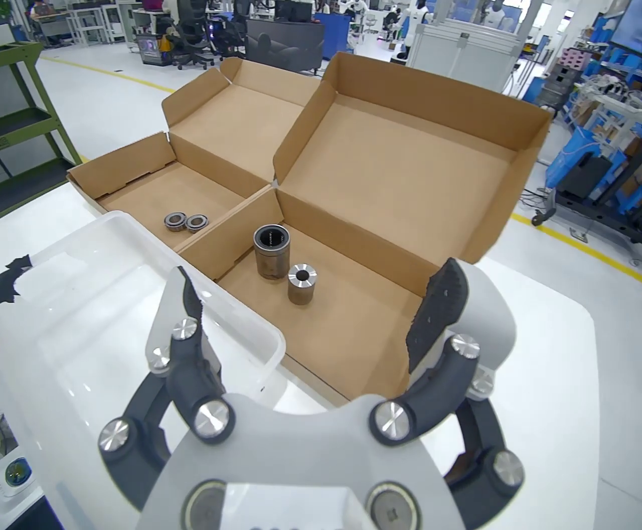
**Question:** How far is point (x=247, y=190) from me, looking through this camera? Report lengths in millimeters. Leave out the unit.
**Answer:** 466

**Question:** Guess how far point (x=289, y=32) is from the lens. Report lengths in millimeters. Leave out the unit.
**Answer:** 2710

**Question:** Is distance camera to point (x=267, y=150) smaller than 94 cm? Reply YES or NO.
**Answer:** YES.

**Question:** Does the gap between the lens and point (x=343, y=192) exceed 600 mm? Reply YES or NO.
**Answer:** NO.

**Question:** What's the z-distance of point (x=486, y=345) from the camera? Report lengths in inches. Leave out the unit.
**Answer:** 3.1

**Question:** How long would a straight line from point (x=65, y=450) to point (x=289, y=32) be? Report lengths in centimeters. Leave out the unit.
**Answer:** 377.3

